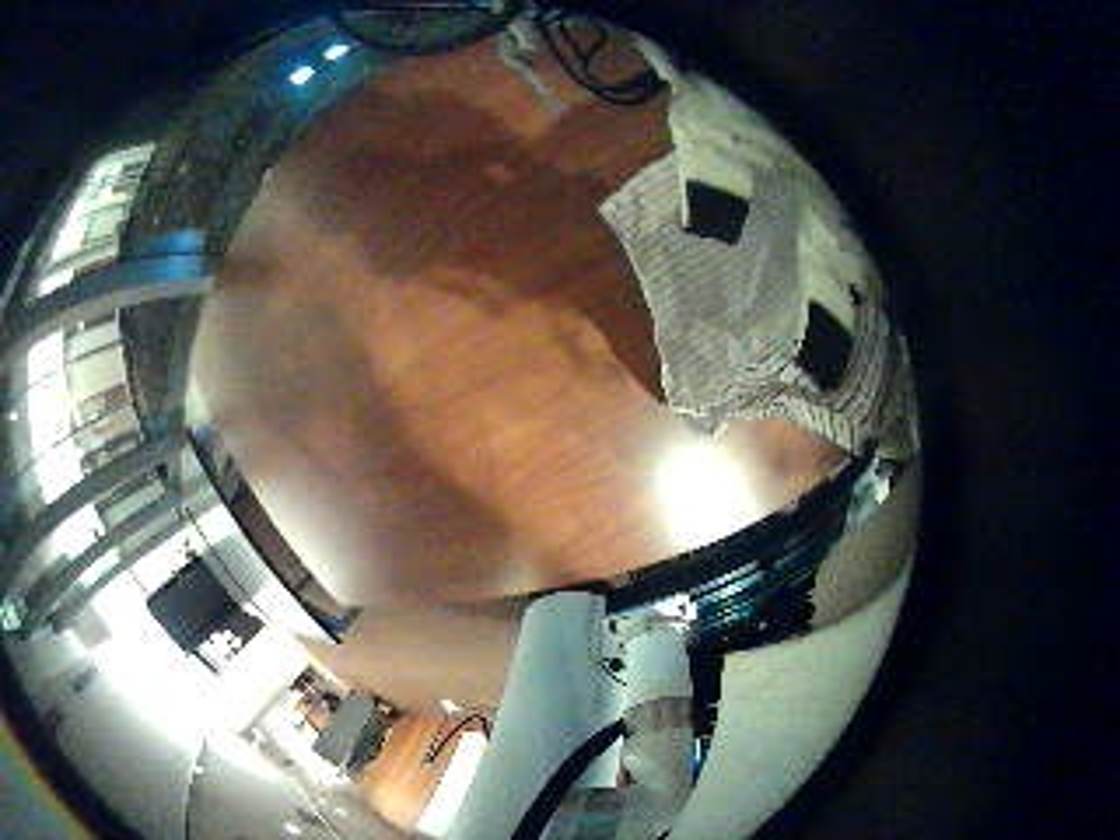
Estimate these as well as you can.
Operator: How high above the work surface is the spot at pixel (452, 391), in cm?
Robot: 0.0 cm.
